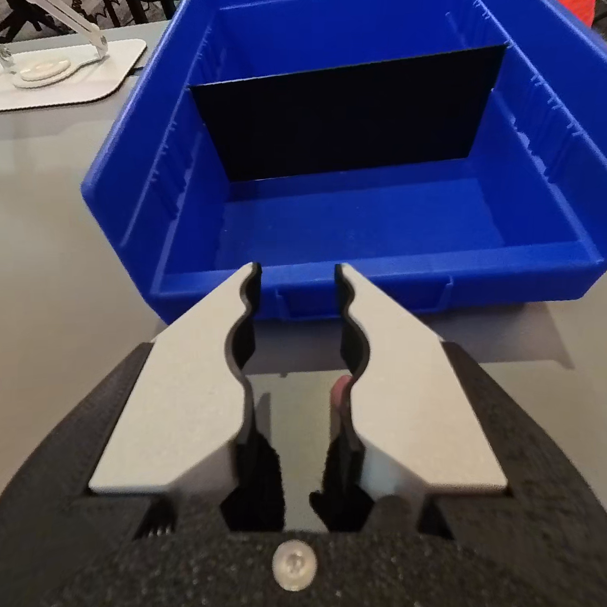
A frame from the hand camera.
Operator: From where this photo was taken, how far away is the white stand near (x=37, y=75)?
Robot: around 0.461 m
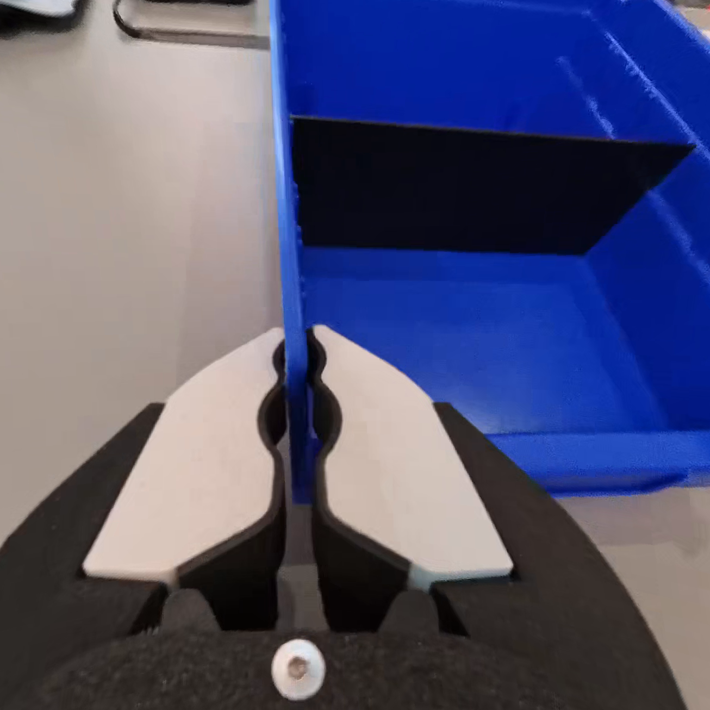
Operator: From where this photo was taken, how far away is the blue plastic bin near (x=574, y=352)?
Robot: around 0.249 m
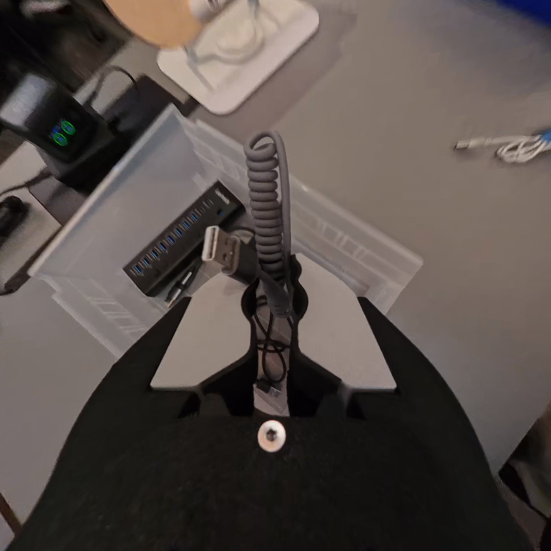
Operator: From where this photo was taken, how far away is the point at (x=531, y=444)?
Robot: around 0.294 m
